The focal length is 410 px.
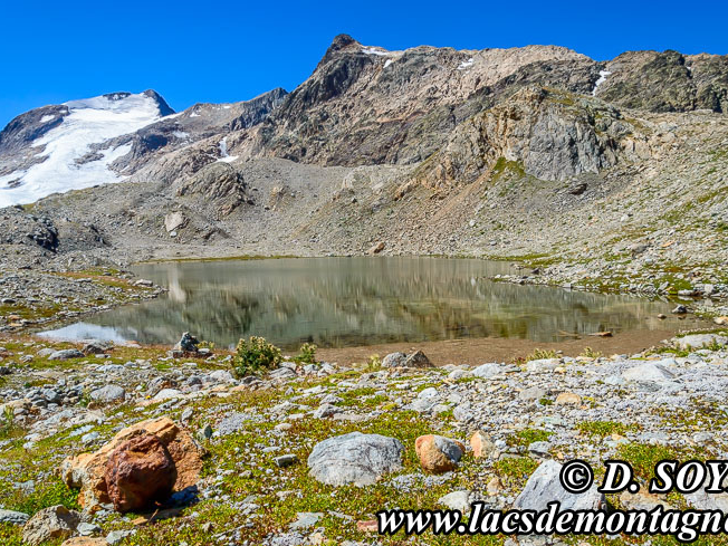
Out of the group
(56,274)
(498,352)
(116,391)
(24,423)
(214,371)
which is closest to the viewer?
(24,423)

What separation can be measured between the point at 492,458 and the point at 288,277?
70016 millimetres

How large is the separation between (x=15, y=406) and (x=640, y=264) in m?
55.8

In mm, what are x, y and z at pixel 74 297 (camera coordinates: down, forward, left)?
(2836, 48764, 33027)

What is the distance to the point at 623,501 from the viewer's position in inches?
257

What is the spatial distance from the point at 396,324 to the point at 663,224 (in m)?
47.7

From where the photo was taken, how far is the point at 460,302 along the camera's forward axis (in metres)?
43.6

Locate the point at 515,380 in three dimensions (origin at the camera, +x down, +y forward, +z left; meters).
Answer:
(3.59, 13.63, -5.07)

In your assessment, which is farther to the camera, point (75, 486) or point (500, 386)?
point (500, 386)

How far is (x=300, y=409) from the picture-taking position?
1271 cm

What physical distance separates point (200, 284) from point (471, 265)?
162 ft

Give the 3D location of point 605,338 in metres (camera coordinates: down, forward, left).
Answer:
(4.41, 26.99, -16.16)

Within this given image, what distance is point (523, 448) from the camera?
8.48 m

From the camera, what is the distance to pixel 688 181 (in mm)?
72739

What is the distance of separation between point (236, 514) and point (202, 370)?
17.2 metres

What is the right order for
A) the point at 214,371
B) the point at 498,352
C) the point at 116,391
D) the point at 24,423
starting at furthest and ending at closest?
the point at 498,352 > the point at 214,371 > the point at 116,391 > the point at 24,423

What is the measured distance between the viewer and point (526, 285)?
5208 cm

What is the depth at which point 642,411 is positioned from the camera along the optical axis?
31.9 feet

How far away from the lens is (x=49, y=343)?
92.5 ft

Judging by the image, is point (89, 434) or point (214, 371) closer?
point (89, 434)

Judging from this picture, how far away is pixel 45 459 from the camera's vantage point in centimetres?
1041

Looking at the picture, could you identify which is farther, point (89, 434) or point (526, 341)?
point (526, 341)

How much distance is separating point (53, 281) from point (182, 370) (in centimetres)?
4258
